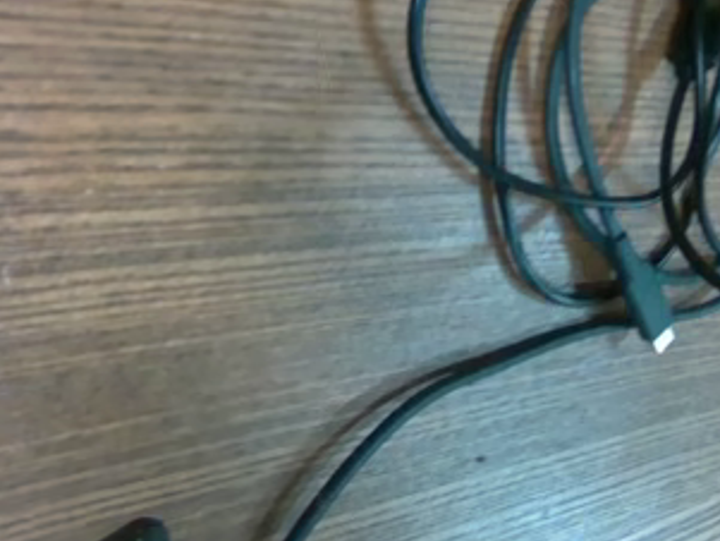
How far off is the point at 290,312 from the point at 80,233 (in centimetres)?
4.6

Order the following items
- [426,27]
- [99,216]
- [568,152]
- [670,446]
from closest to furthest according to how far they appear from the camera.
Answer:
[99,216]
[426,27]
[568,152]
[670,446]

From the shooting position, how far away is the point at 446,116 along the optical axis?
189mm

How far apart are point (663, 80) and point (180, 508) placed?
0.18 m

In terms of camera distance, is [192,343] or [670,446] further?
[670,446]

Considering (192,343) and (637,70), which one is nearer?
(192,343)

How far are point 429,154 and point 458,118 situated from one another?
1.3 centimetres

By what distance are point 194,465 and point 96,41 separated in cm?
8.7

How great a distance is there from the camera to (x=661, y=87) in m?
0.23

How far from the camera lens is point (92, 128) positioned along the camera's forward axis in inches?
6.17

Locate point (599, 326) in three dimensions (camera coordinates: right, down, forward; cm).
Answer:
(7.0, 1.6, 22.0)

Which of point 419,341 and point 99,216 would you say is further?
point 419,341

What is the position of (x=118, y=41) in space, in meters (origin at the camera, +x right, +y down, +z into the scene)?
(-0.045, -0.044, 0.157)

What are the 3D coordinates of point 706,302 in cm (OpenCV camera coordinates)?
(11.5, 1.1, 24.3)

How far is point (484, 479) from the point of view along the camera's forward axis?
208mm

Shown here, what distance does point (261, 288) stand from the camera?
0.573ft

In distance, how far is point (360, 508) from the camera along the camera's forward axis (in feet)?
0.63

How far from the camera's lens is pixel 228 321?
172 mm

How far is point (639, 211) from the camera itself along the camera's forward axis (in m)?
0.23

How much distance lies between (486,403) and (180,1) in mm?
121

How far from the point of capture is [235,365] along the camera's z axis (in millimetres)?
173

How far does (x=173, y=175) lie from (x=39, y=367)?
4.5 centimetres

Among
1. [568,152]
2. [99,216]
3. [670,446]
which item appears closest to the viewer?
[99,216]
